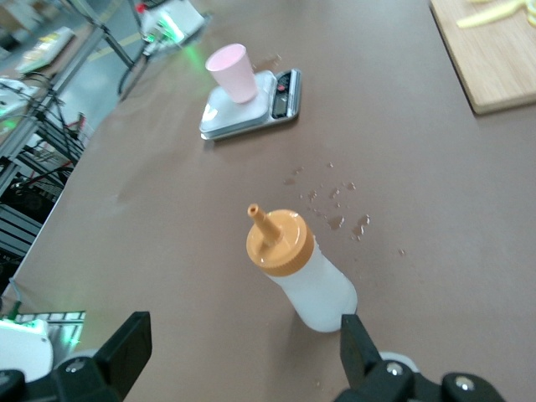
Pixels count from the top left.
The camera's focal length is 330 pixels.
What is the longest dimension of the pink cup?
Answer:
104 mm.
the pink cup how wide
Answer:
Maybe 67 mm.
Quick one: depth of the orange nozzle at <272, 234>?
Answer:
About 247 mm from the camera.
